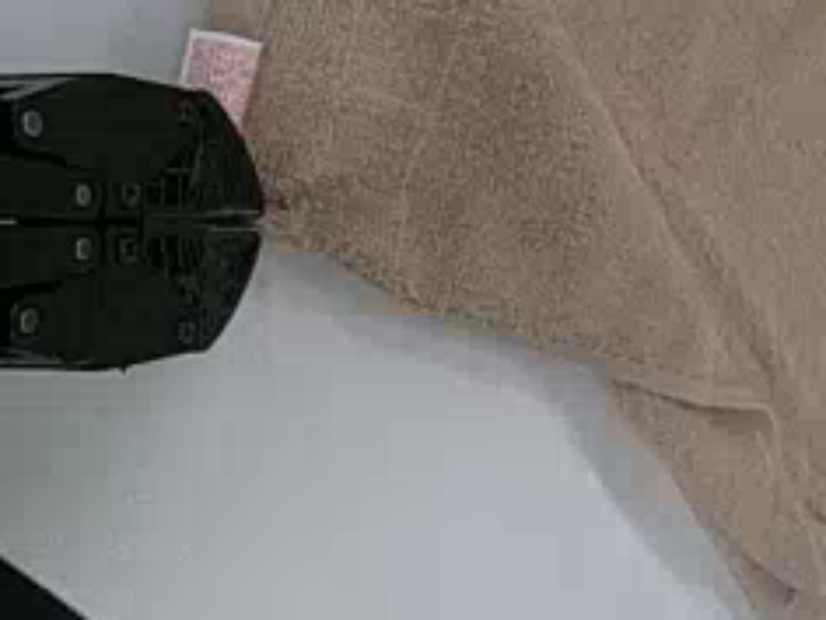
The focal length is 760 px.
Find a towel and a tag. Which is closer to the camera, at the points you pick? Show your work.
Towel: at (561, 120), depth ≈ 24.7 cm
Tag: at (225, 68), depth ≈ 19.1 cm
Compare the depths: 19.1 < 24.7
Answer: tag
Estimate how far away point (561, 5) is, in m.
0.263
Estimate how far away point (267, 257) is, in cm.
21.3
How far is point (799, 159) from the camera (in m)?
0.342
